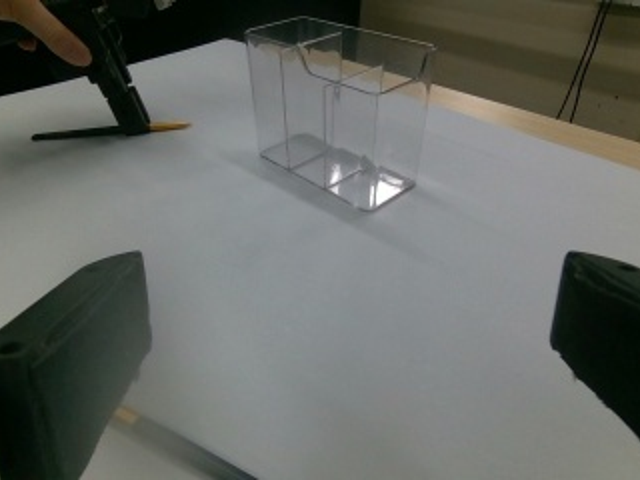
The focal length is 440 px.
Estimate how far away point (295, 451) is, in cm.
17.9
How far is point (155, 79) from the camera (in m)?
0.529
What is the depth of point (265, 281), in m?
0.256
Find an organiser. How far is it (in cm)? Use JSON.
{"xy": [317, 133], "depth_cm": 30.2}
